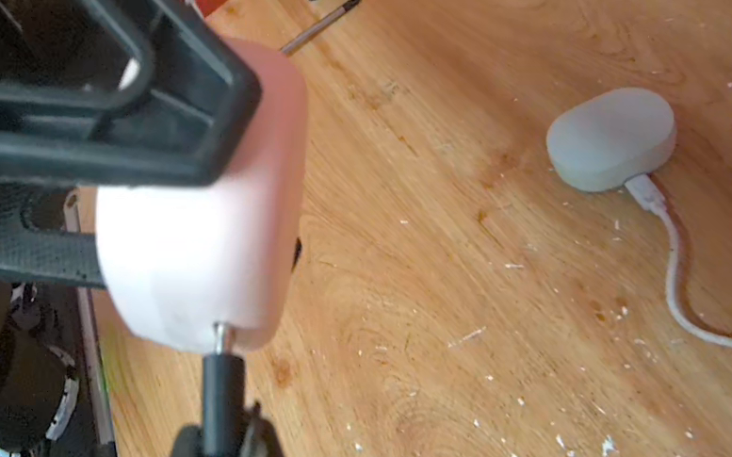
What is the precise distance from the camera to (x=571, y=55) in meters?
0.42

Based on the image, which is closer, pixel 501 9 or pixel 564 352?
pixel 564 352

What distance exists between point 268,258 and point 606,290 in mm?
282

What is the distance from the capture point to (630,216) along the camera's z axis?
361 mm

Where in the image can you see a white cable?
(709,333)

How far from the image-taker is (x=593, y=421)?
0.33m

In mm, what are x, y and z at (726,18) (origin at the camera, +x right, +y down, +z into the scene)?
(198, -115, 395)

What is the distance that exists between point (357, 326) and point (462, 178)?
0.10m

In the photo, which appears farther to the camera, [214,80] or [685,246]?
[685,246]

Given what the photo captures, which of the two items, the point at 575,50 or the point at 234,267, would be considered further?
the point at 575,50

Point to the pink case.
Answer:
(202, 250)

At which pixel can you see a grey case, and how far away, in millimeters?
(611, 137), 358 millimeters

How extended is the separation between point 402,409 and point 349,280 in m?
0.08

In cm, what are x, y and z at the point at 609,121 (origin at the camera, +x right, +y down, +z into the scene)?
(12.2, -5.6, 36.2)

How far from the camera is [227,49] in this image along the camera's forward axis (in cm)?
8.5

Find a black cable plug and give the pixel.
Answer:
(220,377)

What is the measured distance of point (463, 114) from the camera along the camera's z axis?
42.8 centimetres

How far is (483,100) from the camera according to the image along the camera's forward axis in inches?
16.78

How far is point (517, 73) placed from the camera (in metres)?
0.43

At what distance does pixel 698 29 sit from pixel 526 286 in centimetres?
17.5

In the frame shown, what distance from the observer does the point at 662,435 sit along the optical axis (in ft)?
1.04
